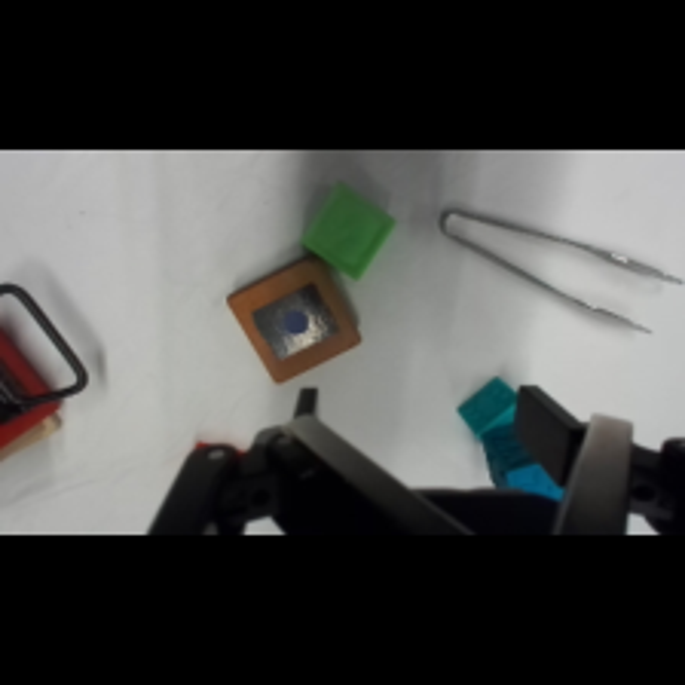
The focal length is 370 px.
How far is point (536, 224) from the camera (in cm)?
34.8
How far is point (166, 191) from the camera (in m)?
0.320
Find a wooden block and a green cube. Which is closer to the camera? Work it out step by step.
Wooden block: pixel (295, 319), depth ≈ 32.2 cm
Green cube: pixel (347, 230), depth ≈ 29.1 cm
Depths: 29.1 < 32.2
Closer: green cube
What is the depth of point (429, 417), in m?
0.393
